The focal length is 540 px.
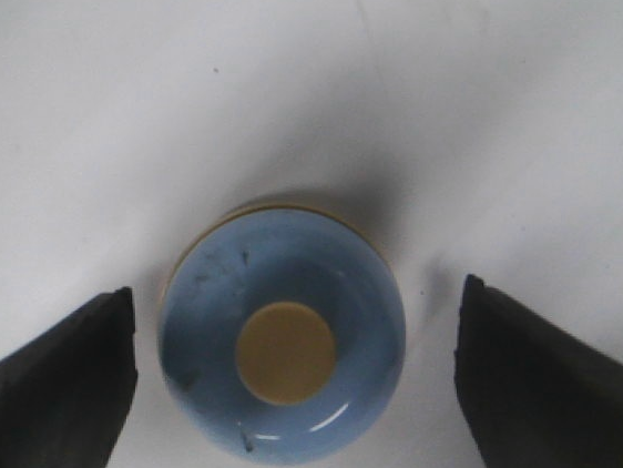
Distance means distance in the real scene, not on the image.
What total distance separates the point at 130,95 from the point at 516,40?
111mm

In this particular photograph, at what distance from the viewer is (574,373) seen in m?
0.078

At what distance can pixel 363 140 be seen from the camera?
0.154 m

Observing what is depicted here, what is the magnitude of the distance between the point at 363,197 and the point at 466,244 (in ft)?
0.104

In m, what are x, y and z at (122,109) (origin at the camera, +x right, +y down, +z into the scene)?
(-0.053, -0.035, 0.149)

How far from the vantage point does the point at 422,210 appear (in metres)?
0.155

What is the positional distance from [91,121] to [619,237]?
15.2cm

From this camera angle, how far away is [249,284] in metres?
0.118

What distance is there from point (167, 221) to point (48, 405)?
75 millimetres

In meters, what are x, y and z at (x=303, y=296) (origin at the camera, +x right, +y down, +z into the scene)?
(-0.002, 0.013, 0.116)

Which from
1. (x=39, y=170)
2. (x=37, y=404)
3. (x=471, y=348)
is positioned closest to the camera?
(x=37, y=404)

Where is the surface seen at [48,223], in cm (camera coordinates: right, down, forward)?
(-7.2, -0.3, 14.8)

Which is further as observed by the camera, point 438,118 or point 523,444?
point 438,118

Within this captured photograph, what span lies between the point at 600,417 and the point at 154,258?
0.113 m

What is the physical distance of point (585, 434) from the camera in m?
0.076

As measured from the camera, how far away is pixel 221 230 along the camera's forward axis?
13.0 centimetres

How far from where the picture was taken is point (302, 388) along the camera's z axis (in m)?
0.110

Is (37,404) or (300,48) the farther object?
(300,48)

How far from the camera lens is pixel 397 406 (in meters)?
0.153

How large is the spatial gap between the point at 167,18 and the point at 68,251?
0.232 feet

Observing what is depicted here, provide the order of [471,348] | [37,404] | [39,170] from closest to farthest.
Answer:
1. [37,404]
2. [471,348]
3. [39,170]

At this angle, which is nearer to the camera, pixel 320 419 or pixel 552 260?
pixel 320 419

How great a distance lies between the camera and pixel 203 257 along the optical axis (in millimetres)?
126
